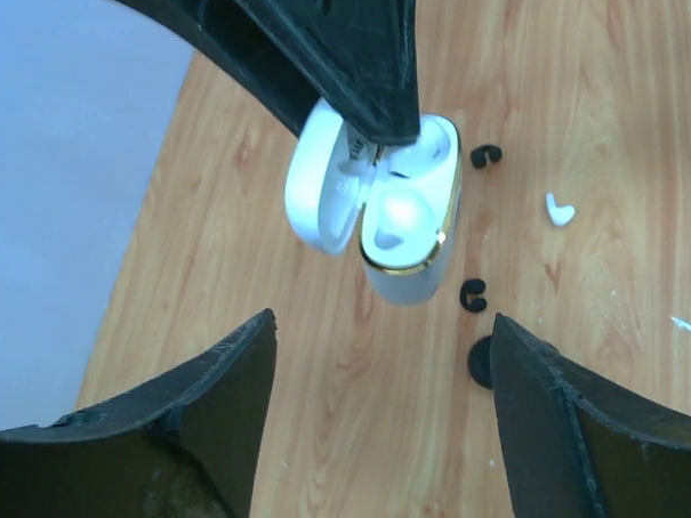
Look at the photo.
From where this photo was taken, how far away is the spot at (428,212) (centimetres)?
12 centimetres

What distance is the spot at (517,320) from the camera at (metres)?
0.36 metres

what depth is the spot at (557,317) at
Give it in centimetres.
35 centimetres

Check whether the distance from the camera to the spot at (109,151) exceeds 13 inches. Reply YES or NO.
YES

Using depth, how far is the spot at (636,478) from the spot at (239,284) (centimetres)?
48 centimetres

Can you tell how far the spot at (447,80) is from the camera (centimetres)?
48 centimetres

